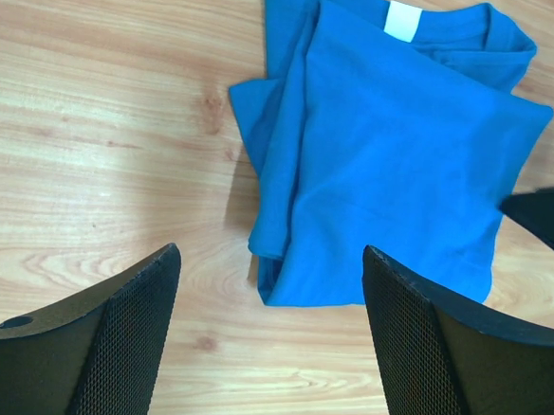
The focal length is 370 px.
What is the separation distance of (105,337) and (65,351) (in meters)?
0.02

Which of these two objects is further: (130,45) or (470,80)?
(470,80)

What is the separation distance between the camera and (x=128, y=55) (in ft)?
0.74

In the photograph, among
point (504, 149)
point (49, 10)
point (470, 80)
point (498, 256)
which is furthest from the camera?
point (498, 256)

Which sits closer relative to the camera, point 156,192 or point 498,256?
point 156,192

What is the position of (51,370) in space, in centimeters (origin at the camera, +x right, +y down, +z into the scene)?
(-3.8, 2.8, 6.2)

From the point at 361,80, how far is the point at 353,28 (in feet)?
0.11

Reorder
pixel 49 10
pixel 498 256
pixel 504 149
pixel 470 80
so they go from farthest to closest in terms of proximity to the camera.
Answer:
pixel 498 256 > pixel 504 149 > pixel 470 80 > pixel 49 10

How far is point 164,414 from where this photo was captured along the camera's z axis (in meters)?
0.28

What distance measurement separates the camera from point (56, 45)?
21.2 centimetres

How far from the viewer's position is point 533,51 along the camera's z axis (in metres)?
0.30

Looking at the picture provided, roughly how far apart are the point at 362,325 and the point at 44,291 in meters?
0.24

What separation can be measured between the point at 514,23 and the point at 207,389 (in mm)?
385

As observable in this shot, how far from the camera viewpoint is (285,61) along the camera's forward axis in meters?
0.24

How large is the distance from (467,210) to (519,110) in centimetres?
8.7

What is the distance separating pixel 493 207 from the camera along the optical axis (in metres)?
0.30

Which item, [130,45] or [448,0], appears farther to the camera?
[448,0]

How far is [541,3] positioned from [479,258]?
226mm

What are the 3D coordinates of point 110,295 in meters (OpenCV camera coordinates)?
(-0.041, 0.022, 0.091)

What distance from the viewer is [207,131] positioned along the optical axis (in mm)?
248

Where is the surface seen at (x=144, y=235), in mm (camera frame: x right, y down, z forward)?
(-89, 19, 248)

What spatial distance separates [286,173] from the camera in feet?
0.77

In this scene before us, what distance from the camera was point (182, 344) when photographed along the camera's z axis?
0.27 metres
